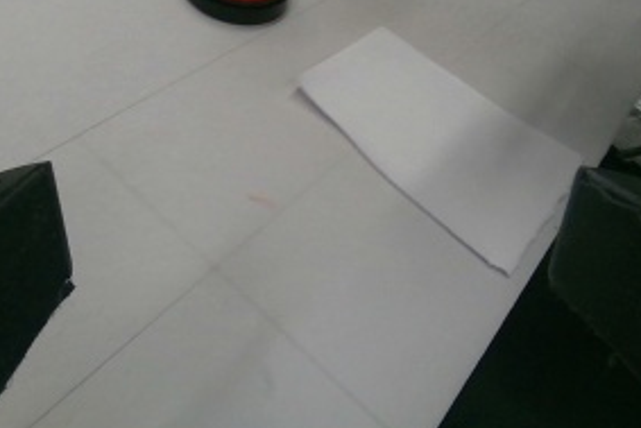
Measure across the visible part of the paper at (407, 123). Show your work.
Actual size ≈ 15.2 cm
Edges: (320, 64), (547, 218)
Size in the image = √((547 − 320)² + (218 − 64)²) = 274 px
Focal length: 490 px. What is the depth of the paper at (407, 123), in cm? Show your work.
Distance from the camera = focal length × actual size ÷ size in the image = 490 × 15.2 ÷ 274 = 27.2 cm
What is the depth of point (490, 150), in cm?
28.0
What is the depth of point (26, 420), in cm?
16.2
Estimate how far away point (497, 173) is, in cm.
27.2
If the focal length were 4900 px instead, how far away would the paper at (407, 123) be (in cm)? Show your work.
Distance from the camera = focal length × actual size ÷ size in the image = 4900 × 15.2 ÷ 274 = 271.8 cm
